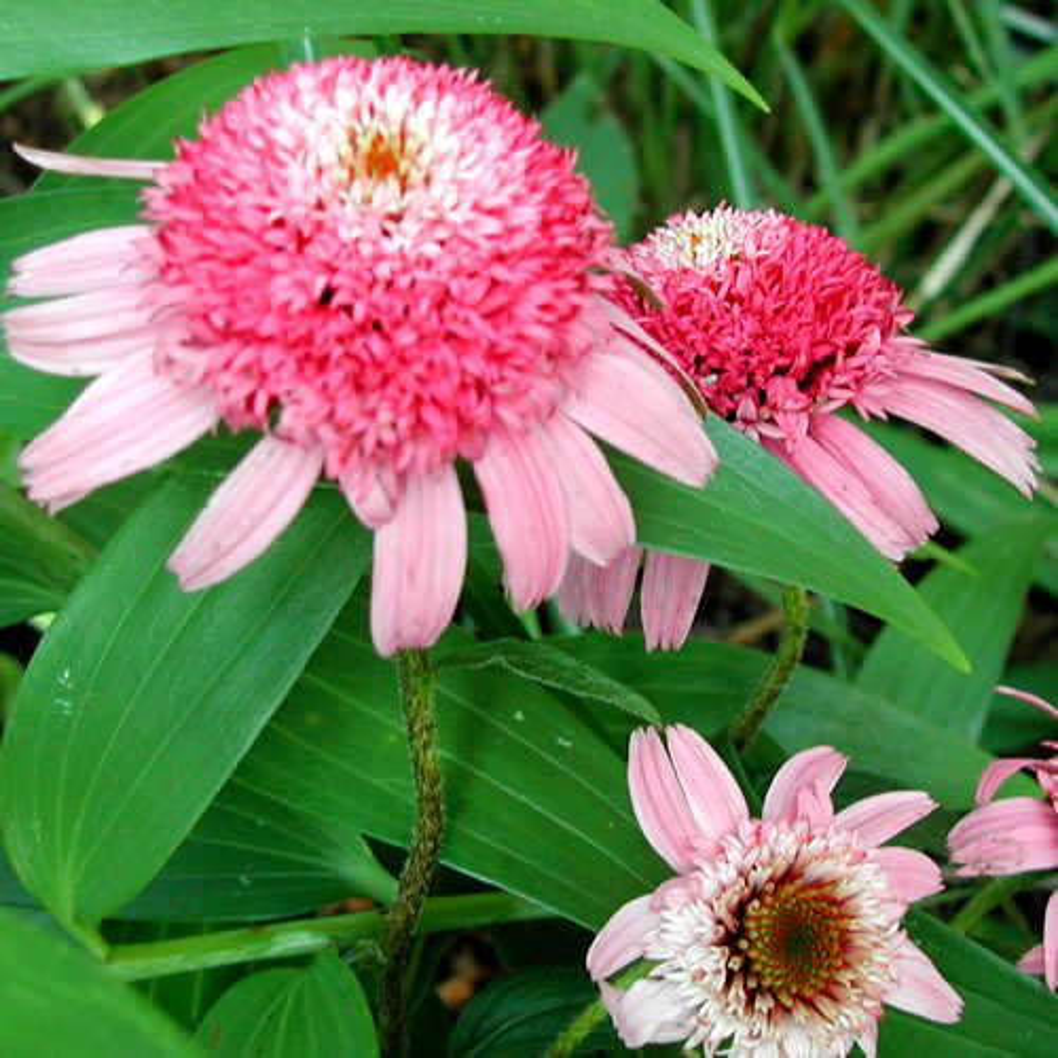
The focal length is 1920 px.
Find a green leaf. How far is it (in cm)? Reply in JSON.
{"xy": [775, 534], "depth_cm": 27.3}
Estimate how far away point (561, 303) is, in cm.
26.1
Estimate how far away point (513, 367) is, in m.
0.26
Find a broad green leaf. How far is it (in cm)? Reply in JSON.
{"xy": [794, 716], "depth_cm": 39.5}
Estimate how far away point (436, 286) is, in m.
0.25
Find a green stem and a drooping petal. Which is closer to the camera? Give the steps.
Green stem: pixel (305, 936), depth ≈ 32.5 cm
Drooping petal: pixel (115, 432), depth ≈ 25.7 cm
Compare the depths: 25.7 < 32.5
Closer to the camera: drooping petal
